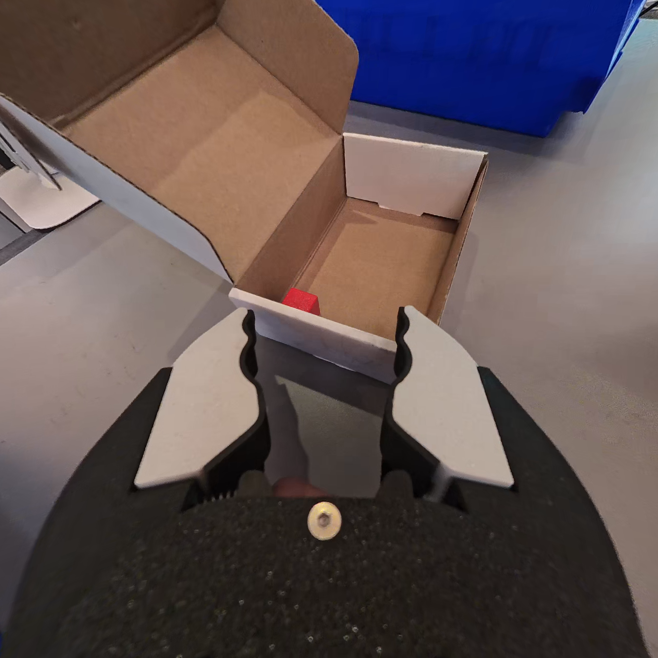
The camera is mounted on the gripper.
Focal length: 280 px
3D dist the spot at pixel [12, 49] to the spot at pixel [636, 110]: 18.7 in
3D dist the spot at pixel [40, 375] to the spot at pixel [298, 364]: 7.4 in
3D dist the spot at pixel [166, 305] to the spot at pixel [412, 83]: 13.2 in
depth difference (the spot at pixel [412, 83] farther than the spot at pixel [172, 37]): 5.5 in
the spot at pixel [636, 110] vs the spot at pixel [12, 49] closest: The spot at pixel [12, 49]
